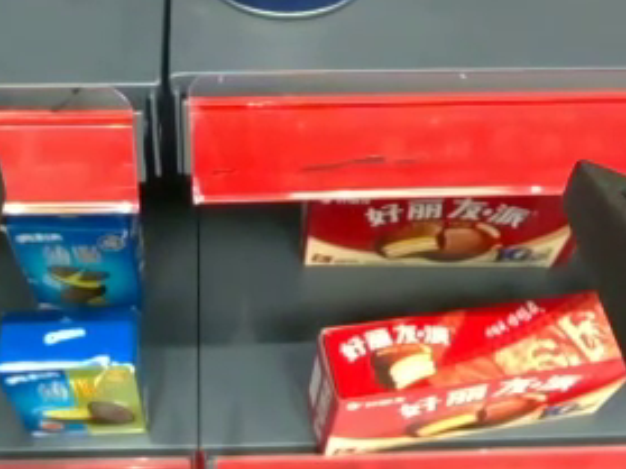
Pixel column 470, row 357 and pixel column 48, row 124 differ in depth, and the closer of them is pixel column 48, row 124.
The depth of pixel column 380, row 384 is 19.7 inches.
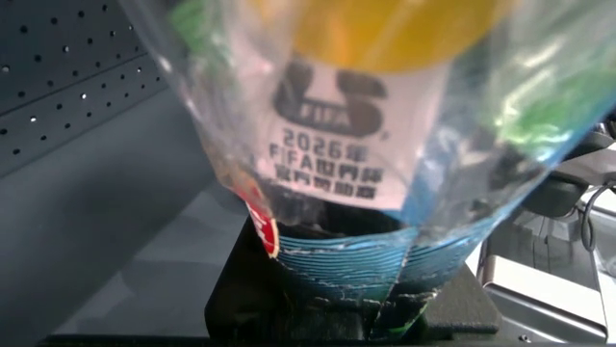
Pixel column 595, row 243 and pixel column 57, row 307 differ in depth, and the closer of them is pixel column 57, row 307.
The depth of pixel column 150, row 72 is 15.4 inches.
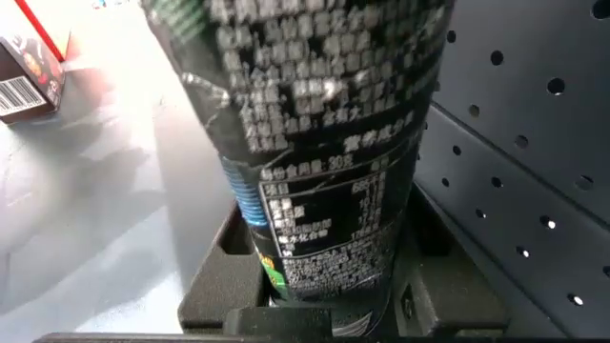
Pixel column 40, row 79 and pixel column 96, row 304 differ in depth, and the closer of them is pixel column 96, row 304.
The depth of pixel column 443, row 101 is 6.8 inches.
